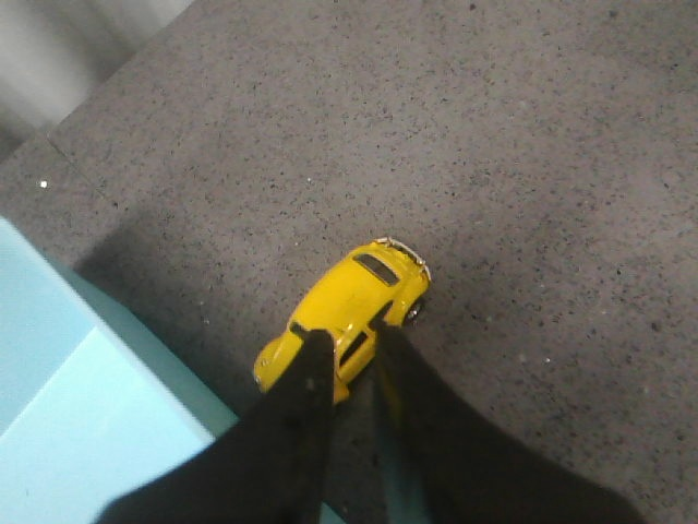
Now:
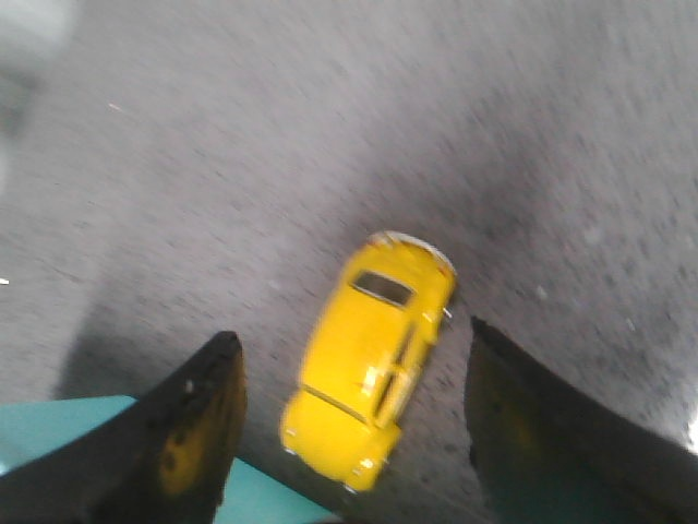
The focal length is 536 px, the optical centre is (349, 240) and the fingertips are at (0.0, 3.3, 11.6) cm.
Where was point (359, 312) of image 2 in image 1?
[354, 278]
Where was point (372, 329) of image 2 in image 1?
[360, 293]
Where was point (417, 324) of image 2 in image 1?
[393, 304]
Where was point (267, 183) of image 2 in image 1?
[303, 177]
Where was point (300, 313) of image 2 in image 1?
[296, 283]
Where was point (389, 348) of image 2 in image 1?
[369, 312]
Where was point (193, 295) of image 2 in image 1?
[211, 243]
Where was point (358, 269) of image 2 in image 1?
[359, 251]
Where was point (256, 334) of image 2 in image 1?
[253, 289]
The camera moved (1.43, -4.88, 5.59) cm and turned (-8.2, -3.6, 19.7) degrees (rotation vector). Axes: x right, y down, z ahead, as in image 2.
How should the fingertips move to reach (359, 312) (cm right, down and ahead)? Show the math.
In image 1: (354, 278)
Lens distortion: small
With the camera's turn undone = (354, 278) rotated by (8.2, 3.6, -19.7) degrees = (387, 193)
Parallax in y = 193 - 312 = -119 px
Pixels from centre = 193 - 240 = -47 px
Depth = (focal length × move down - pixels from centre × move ahead) / parallax = (536 × (-4.88) - (-47) × 5.59) / (-119) = (-2615.68 - (-262.73)) / (-119) = -2352.95 / (-119) = 19.8 cm
Right of the camera = (x - centre x) × depth / focal length = (359 - 349) × 19.8 / 536 = 0.4 cm
Down from the camera = (y - centre y) × depth / focal length = (312 - 240) × 19.8 / 536 = 2.7 cm
Offset = (right, down, depth) - fingertips = (0.4, 2.7, 19.8) - (0.0, 3.3, 11.6) = (0.4, -0.6, 8.2) cm
Between the fingers? no
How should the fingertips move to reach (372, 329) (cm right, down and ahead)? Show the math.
In image 1: (360, 293)
Lens distortion: small
With the camera's turn undone = (360, 293) rotated by (8.2, 3.6, -19.7) degrees = (397, 205)
Parallax in y = 205 - 329 = -124 px
Pixels from centre = 205 - 240 = -35 px
Depth = (focal length × move down - pixels from centre × move ahead) / parallax = (536 × (-4.88) - (-35) × 5.59) / (-124) = (-2615.68 - (-195.65)) / (-124) = -2420.03 / (-124) = 19.5 cm
Right of the camera = (x - centre x) × depth / focal length = (372 - 349) × 19.5 / 536 = 0.8 cm
Down from the camera = (y - centre y) × depth / focal length = (329 - 240) × 19.5 / 536 = 3.2 cm
Offset = (right, down, depth) - fingertips = (0.8, 3.2, 19.5) - (0.0, 3.3, 11.6) = (0.8, -0.1, 7.9) cm
Between the fingers? no
